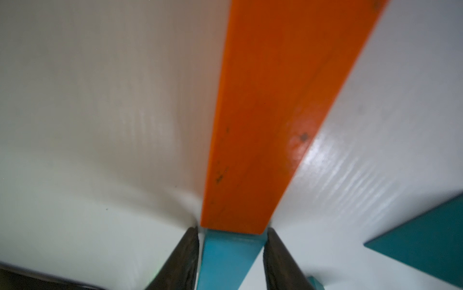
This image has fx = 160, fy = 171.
Seen from the wrist camera, the teal bar seen at (225,260) is offset from the fingertips by 0.1in left.
Lining my fingers up with the teal wedge seen at (420,241) takes a sideways move of 3.9in right.
